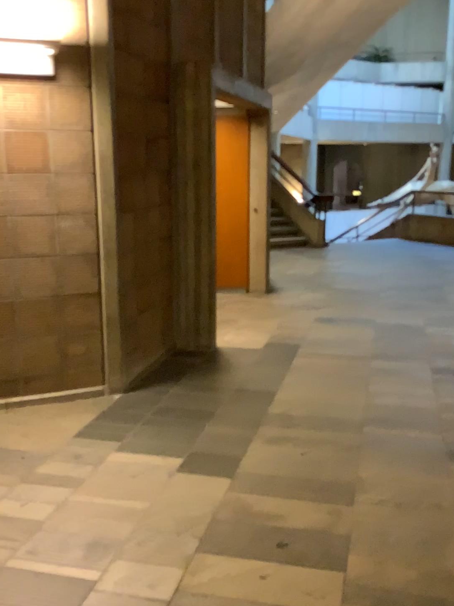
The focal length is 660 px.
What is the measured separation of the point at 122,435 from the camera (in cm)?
376

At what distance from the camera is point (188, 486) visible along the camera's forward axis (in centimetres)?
319

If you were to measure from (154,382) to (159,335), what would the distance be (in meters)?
0.43

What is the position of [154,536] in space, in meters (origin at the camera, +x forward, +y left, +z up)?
(2.77, 0.31, -0.98)

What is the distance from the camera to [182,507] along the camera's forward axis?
2995 millimetres

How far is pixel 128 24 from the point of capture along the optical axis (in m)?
4.16

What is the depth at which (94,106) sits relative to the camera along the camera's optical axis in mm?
4069

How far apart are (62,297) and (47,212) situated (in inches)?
21.3

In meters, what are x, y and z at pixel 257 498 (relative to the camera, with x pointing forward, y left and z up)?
(3.07, -0.14, -0.91)

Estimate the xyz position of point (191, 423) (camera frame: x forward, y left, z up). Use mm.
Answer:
(3941, 212, -719)

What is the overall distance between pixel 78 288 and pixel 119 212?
1.83 feet

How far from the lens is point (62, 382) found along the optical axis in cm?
432

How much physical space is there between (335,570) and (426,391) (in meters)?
2.22

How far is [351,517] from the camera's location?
290cm

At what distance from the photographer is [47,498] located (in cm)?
309

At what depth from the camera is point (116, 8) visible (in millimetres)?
4033

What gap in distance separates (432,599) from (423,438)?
1456mm
